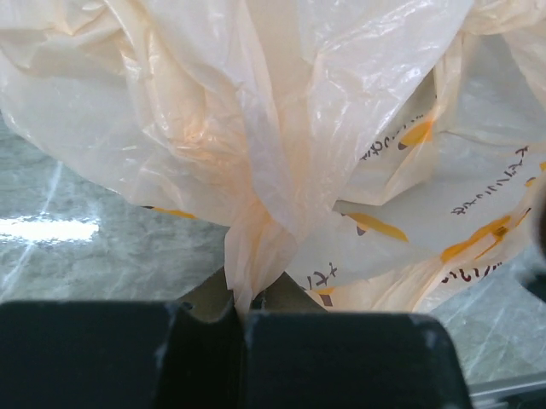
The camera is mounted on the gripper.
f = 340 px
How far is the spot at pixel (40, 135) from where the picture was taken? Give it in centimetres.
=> 17.2 centimetres or so.
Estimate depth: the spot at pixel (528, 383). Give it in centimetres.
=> 38.4 centimetres, roughly.
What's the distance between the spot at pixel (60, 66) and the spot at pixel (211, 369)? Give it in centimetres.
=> Roughly 17.7 centimetres in a straight line.
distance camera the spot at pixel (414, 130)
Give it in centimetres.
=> Its depth is about 22.9 centimetres.
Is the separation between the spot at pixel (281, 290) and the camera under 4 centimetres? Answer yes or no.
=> no
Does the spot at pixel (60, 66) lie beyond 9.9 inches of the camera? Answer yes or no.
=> no
